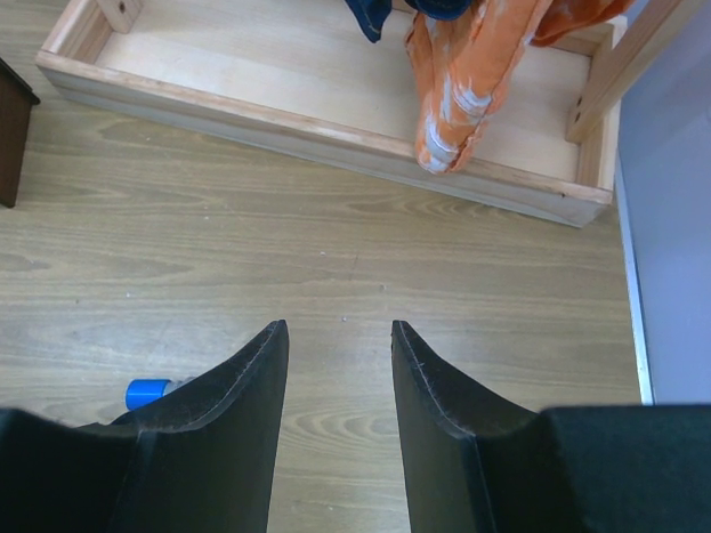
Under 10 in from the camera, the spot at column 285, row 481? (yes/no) No
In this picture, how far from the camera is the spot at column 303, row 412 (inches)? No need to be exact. That's 15 in.
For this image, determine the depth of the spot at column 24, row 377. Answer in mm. Looks like 392 mm.
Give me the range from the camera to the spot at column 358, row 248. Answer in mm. Maybe 443 mm.
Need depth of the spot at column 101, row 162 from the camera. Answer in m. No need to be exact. Close to 0.46 m.
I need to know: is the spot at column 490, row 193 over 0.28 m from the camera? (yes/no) Yes
